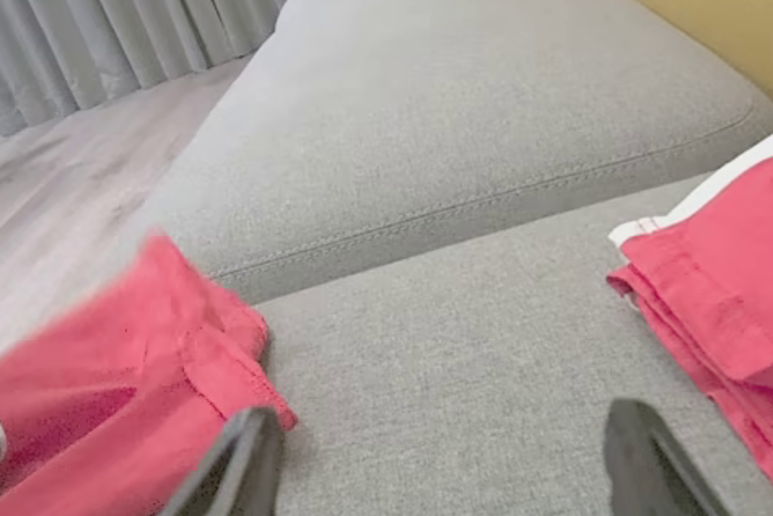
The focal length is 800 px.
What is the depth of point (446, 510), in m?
0.23
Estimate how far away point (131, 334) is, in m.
0.34
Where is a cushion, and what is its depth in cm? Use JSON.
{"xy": [471, 103], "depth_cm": 63.0}
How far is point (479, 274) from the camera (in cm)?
36.1
